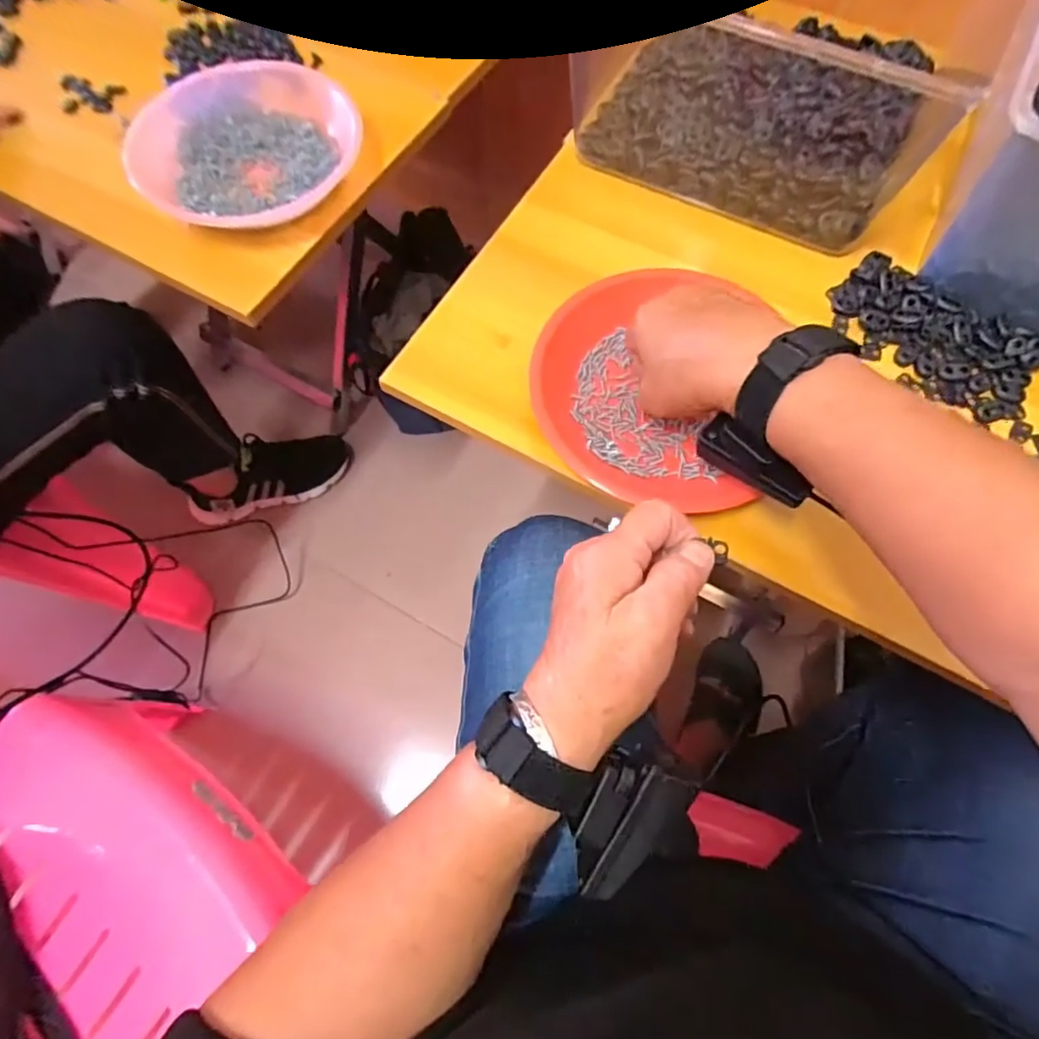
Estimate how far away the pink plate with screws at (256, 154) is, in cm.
50.8
